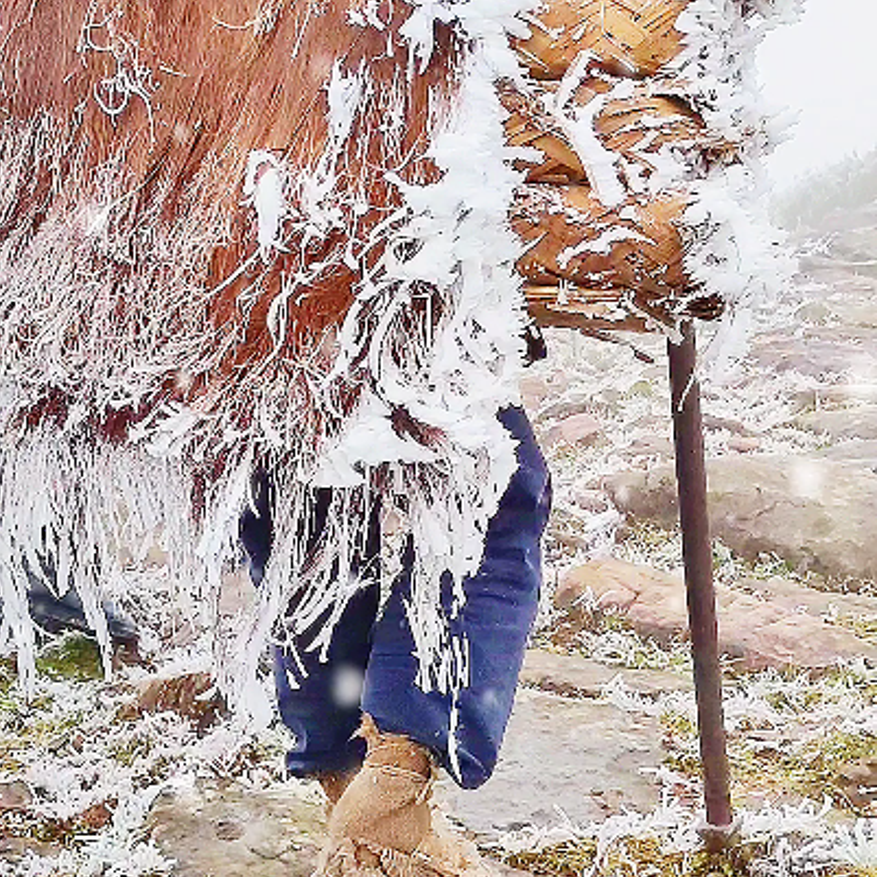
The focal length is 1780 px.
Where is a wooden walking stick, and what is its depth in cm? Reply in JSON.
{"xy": [700, 589], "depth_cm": 201.6}
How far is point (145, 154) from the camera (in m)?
1.732
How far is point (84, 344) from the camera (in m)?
1.757
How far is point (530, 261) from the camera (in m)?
1.571
